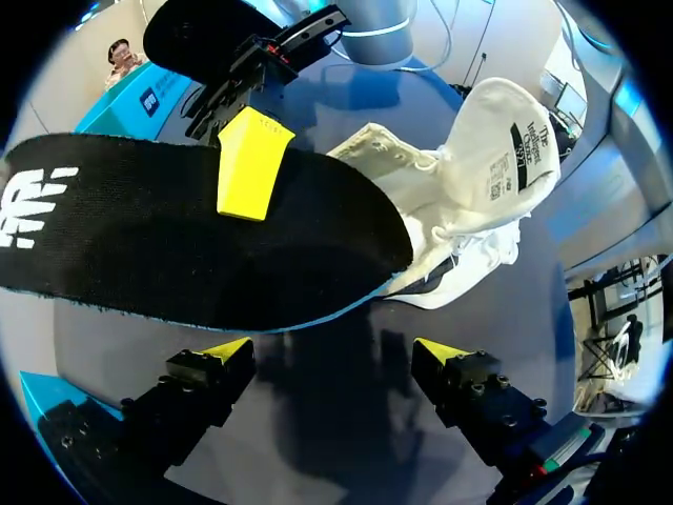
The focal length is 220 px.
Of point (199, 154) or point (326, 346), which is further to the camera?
point (326, 346)

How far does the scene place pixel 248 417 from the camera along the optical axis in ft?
0.495

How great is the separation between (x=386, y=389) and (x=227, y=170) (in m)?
0.192

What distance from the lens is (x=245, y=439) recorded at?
142 millimetres

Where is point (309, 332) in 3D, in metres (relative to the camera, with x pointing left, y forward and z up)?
(0.021, 0.181, -0.064)

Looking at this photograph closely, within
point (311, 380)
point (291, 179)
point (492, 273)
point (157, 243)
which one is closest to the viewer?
point (157, 243)

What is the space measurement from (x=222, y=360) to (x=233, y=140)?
7.9cm

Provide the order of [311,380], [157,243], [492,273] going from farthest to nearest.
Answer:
[492,273] → [311,380] → [157,243]

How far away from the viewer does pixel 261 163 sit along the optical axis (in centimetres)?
7.2

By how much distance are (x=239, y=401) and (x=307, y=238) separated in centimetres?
17.0

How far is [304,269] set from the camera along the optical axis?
0.085 m

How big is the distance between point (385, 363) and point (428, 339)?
45mm

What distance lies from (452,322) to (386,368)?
0.077 meters

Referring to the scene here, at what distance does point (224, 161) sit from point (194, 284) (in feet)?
0.141

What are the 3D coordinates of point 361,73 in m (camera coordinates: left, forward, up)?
(-0.055, 0.345, 0.385)

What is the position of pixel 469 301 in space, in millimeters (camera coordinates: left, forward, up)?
(-135, 191, -44)

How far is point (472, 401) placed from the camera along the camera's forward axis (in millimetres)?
47

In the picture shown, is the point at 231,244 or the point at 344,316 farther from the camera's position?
the point at 344,316

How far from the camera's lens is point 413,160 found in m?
0.116

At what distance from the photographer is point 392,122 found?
27.9cm

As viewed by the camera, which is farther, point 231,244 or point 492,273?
point 492,273

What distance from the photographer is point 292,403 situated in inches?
6.24

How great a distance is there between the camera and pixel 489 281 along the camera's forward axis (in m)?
0.198
